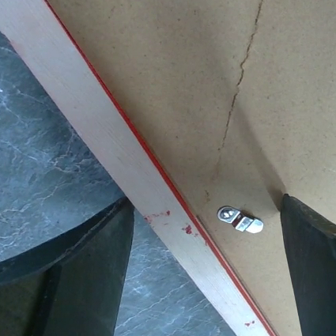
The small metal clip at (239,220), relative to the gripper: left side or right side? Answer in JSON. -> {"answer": "right"}
